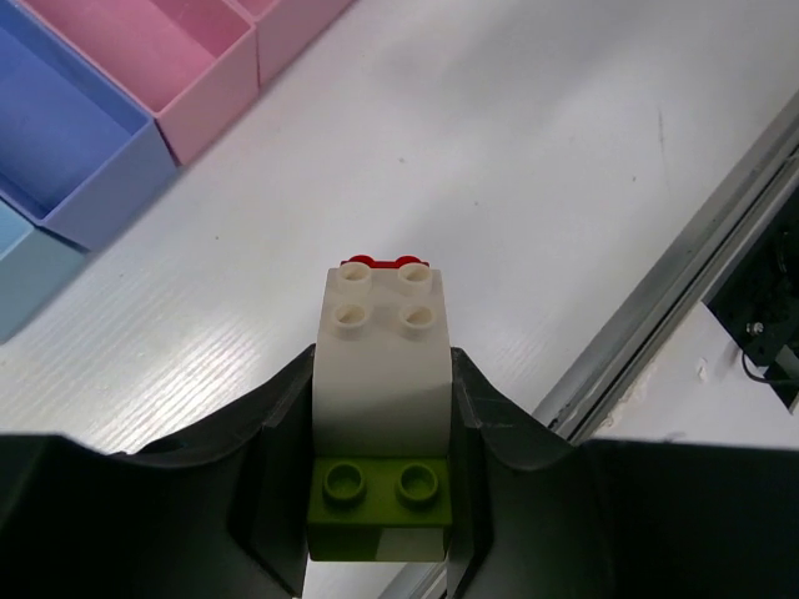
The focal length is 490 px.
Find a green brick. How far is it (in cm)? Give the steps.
Position in the image: (378, 508)
Endpoints: (379, 458), (379, 560)
Apparent span = 560 − 458 = 102 px
Real span ≈ 2.2 cm
Distance from the camera = focal length × real span ÷ apparent span = 490 × 2.2 ÷ 102 = 10.6 cm
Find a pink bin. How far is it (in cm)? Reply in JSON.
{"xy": [181, 55], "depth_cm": 31.1}
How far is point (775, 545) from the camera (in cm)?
3.0
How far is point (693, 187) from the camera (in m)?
0.41
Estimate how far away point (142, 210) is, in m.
0.30
